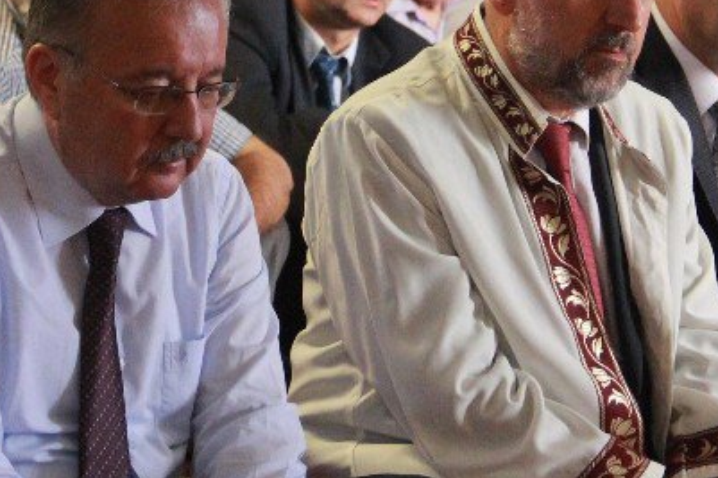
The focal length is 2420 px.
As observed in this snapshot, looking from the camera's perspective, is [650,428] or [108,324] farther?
[650,428]

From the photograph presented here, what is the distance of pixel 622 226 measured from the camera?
3451mm

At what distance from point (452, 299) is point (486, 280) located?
0.07 meters

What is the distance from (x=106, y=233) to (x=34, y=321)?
0.45ft

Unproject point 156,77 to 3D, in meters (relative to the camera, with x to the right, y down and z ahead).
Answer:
(-0.23, -0.19, 2.79)

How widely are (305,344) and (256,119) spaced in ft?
4.65

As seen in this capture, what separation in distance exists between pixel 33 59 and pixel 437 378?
0.73 m

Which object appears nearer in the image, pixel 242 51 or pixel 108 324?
pixel 108 324

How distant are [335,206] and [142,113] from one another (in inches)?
24.4

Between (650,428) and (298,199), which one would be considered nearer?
(650,428)

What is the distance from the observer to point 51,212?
289 cm

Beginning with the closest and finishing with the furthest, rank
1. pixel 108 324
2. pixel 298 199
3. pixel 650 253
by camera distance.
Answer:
pixel 108 324
pixel 650 253
pixel 298 199

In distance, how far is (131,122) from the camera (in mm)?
2799

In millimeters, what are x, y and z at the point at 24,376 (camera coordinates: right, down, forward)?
(-400, 165, 2874)

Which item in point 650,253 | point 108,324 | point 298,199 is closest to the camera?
point 108,324

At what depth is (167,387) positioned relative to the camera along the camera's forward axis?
300 centimetres

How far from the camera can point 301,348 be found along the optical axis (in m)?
3.54

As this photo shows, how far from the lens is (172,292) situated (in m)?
3.00

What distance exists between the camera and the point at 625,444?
325 centimetres

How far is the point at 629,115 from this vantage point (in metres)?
3.57

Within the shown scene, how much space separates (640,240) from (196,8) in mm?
914

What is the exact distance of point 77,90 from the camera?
284 centimetres

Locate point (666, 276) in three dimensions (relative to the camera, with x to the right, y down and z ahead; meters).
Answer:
(0.44, 0.05, 3.47)
